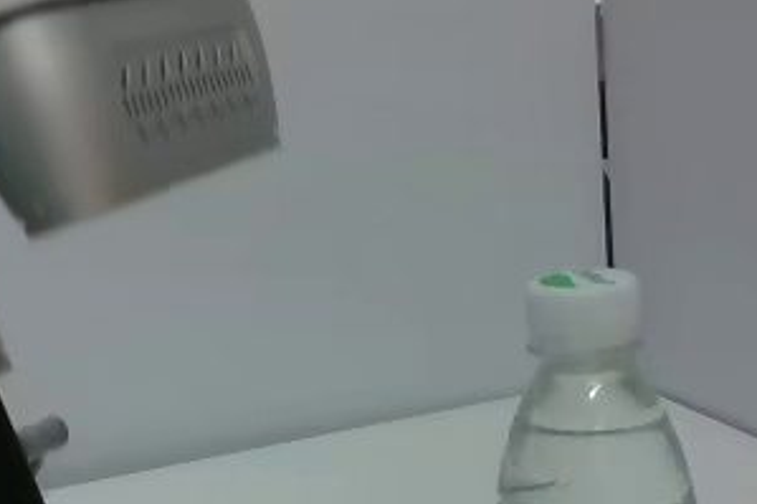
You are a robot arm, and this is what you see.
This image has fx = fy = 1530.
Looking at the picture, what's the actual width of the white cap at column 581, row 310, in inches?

About 1.2 in, judging by the image.

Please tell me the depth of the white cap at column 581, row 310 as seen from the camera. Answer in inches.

The camera is 16.6 in from the white cap at column 581, row 310.

